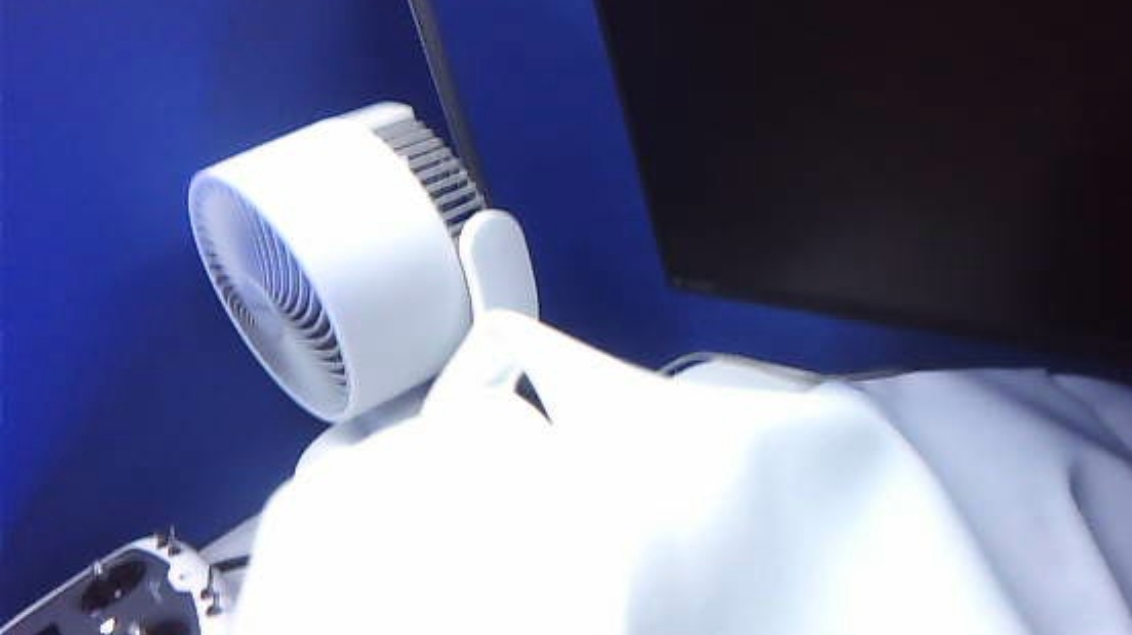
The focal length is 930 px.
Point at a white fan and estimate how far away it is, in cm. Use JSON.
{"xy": [325, 230], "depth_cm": 63.7}
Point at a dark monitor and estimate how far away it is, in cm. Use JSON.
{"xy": [1014, 117], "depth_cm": 38.7}
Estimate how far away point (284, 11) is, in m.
0.850
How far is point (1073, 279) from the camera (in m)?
0.409
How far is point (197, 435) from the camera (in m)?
0.813
